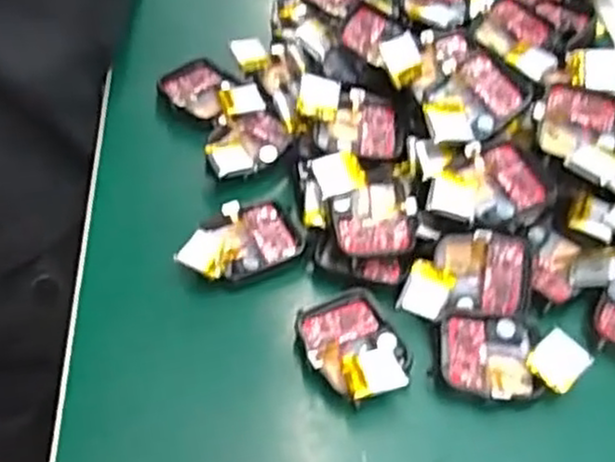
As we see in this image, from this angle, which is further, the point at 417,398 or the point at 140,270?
the point at 140,270

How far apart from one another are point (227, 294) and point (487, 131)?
137 mm

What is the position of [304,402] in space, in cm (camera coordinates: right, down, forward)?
(-0.1, 6.8, 29.2)

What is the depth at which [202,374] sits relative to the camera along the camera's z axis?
297 mm

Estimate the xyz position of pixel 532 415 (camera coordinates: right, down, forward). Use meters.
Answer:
(0.089, 0.073, 0.292)

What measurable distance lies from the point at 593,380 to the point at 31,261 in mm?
274

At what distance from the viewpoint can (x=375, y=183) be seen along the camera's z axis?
340mm

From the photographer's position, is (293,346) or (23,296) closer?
(293,346)

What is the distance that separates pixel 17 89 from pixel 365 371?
0.209 metres

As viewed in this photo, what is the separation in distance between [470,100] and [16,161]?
0.220m

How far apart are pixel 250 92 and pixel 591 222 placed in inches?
6.95

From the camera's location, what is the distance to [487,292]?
31.6 cm

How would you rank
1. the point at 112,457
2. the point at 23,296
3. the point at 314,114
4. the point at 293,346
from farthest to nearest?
1. the point at 23,296
2. the point at 314,114
3. the point at 293,346
4. the point at 112,457

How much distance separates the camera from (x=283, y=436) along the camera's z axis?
0.283m

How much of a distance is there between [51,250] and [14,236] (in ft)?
0.065

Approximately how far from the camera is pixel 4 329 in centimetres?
38.7

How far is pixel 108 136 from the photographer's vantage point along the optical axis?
0.378 metres

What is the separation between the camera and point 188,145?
0.379m

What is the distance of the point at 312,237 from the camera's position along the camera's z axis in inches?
13.12

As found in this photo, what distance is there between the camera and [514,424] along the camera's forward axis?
0.950 feet

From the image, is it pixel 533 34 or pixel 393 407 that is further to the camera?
pixel 533 34

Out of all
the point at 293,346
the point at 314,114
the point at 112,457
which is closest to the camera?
the point at 112,457

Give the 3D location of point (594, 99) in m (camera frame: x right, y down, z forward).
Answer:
(0.131, -0.060, 0.340)
